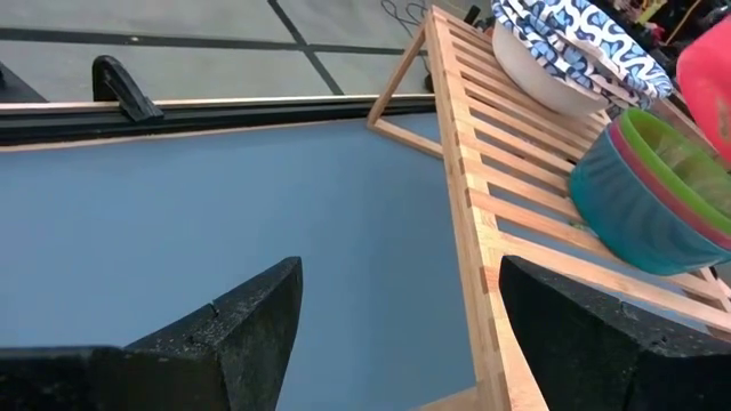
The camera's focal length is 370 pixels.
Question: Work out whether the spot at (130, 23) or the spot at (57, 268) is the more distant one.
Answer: the spot at (130, 23)

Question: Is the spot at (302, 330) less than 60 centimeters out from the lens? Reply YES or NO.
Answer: YES

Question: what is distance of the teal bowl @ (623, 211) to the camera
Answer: 23.9 centimeters

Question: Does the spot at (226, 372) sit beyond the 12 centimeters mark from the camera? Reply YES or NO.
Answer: NO

